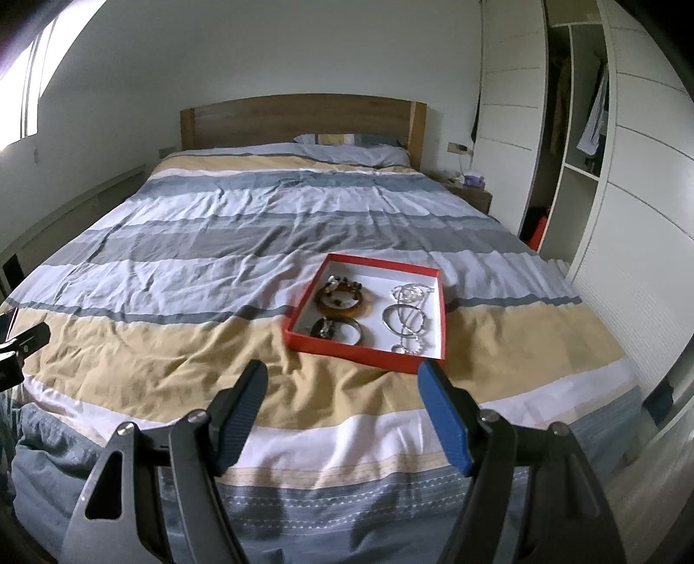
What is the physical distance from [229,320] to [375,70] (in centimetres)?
200.5

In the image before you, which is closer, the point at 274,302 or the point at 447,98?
the point at 274,302

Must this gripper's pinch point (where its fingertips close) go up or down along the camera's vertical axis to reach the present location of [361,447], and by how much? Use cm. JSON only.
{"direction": "down", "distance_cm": 11.6}

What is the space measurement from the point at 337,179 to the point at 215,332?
1.010 metres

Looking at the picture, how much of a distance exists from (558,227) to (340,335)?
5.428 feet

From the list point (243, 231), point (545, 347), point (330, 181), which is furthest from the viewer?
point (330, 181)

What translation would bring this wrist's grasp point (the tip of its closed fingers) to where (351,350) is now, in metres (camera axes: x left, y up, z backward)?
(-0.009, -0.035, -0.192)

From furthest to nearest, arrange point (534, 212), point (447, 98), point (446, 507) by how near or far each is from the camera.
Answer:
1. point (447, 98)
2. point (534, 212)
3. point (446, 507)

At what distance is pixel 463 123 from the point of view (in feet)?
5.487

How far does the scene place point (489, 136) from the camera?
5.099 ft

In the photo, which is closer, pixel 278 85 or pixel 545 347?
pixel 545 347

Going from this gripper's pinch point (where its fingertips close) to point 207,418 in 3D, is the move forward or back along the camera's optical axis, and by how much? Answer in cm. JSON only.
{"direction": "back", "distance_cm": 6.1}

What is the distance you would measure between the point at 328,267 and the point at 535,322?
39.9 cm

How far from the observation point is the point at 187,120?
145.5cm

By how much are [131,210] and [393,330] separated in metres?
1.131

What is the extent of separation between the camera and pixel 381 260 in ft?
1.551

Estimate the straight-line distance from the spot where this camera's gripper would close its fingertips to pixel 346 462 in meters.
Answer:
0.153

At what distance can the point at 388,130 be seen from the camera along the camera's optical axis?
1.663 m

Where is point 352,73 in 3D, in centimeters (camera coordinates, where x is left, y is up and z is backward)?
(-6.9, 157.1, -143.6)

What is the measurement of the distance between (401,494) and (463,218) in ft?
2.711

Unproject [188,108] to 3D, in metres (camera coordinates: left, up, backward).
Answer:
(1.184, 1.406, -1.424)

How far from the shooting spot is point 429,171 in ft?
6.271

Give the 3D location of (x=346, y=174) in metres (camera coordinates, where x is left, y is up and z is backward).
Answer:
(-0.018, 0.604, -1.275)

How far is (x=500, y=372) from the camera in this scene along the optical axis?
0.314 meters

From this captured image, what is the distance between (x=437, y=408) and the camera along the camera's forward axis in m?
0.087

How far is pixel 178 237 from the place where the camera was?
23.90 inches

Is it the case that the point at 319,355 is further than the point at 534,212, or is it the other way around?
the point at 534,212
